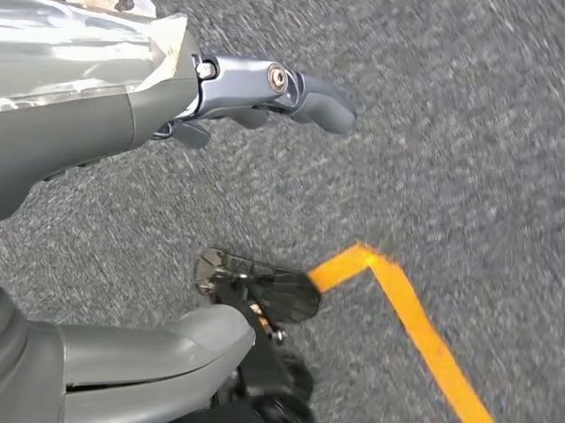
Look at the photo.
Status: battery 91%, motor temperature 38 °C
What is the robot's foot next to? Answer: The black foot is next to one end of a strip of orange tape on the floor.
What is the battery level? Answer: 91%
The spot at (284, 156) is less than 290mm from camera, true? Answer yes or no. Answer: no
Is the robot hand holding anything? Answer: No, the visible robot hand isn't holding anything.
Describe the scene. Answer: The view looks down past grey robot limbs, with a mechanical hand near the top and a black foot below it. The floor is speckled grey, and a bent strip of orange tape runs across it toward the lower right.
